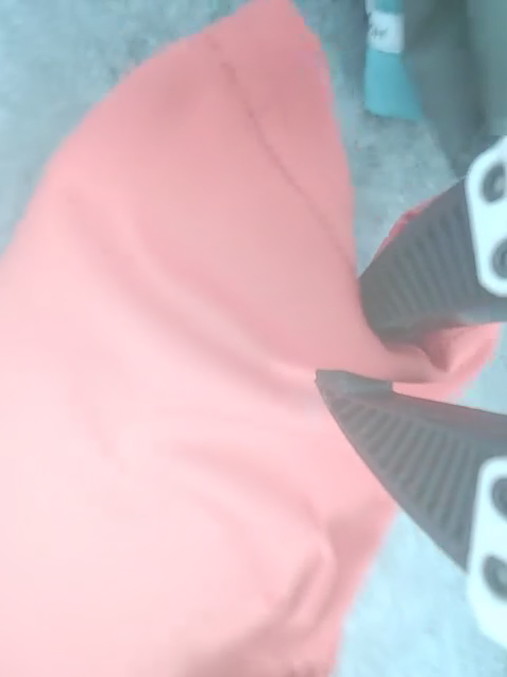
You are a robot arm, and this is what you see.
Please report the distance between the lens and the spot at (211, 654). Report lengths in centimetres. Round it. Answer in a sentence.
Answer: The camera is 15 centimeters from the spot at (211, 654).
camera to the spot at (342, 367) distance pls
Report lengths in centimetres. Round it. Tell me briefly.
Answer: Depth: 12 centimeters.
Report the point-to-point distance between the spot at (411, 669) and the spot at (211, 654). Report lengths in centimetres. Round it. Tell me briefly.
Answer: Estimated: 11 centimeters.
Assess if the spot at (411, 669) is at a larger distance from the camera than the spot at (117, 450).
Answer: yes
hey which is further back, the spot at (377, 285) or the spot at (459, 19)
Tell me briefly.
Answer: The spot at (459, 19).
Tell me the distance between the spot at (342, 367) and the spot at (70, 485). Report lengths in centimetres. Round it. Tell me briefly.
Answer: roughly 8 centimeters
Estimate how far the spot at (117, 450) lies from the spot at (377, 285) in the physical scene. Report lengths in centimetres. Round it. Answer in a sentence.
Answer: The distance is about 8 centimeters.
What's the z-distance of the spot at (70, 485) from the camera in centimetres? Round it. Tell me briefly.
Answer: Looks like 12 centimeters.
